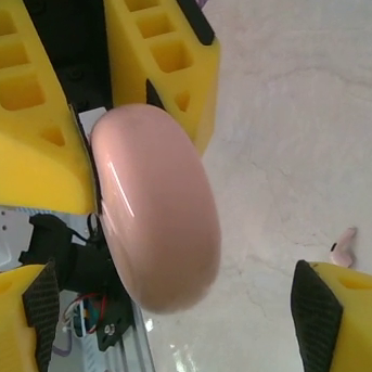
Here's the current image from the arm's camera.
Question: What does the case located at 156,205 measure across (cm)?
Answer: About 2.5 cm

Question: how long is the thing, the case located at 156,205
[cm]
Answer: About 4.6 cm

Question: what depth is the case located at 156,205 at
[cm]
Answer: About 8.3 cm

